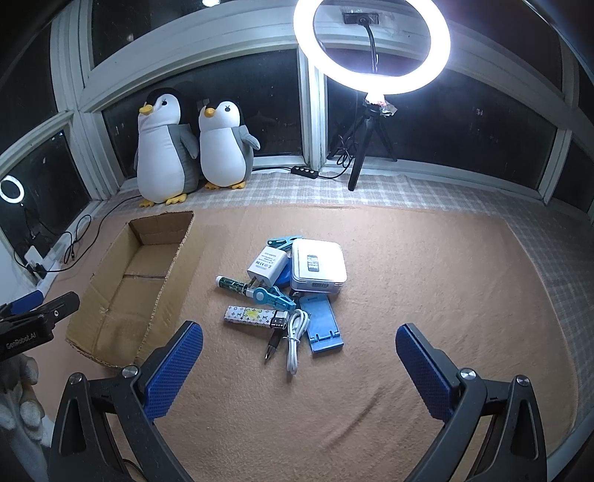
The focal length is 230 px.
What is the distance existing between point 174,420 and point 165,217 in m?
0.318

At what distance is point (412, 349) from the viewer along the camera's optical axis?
3.46 inches

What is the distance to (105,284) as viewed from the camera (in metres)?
0.287

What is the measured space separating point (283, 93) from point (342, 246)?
1.304 feet

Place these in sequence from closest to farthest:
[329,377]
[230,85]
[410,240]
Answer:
[329,377] < [410,240] < [230,85]

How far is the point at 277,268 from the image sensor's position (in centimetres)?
29.2

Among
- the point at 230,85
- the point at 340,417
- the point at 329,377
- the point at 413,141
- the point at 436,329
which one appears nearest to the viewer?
the point at 340,417

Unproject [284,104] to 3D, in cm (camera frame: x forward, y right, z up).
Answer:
(46.6, -3.4, 37.2)

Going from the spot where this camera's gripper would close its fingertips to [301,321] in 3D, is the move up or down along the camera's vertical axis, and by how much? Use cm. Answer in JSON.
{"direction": "down", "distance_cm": 3.6}

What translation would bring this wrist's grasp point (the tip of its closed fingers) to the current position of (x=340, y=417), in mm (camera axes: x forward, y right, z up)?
(63, 43, -129)

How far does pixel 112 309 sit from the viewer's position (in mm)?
286

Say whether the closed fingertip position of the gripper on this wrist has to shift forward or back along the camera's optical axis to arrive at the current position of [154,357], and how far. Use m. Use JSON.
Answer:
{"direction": "back", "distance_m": 0.056}

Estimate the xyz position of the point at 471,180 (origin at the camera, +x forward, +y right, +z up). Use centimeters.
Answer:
(51.1, 51.6, 22.8)

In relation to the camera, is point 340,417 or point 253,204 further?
point 253,204

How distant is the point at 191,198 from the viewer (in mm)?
502

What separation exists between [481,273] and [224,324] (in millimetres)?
410

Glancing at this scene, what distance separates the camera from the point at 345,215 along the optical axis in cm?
41.1

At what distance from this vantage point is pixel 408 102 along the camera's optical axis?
419 millimetres

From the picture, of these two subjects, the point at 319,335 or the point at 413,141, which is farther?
the point at 413,141

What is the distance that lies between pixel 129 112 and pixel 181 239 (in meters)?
0.510

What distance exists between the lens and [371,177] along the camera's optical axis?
516 millimetres

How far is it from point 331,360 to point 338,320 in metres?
0.053

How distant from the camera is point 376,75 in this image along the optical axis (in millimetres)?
299

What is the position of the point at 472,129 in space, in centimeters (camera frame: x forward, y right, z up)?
(42.3, 48.2, 35.4)

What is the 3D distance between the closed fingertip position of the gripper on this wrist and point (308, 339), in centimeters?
14.0

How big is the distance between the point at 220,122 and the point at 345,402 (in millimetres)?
524

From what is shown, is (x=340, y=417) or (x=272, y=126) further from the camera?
(x=272, y=126)
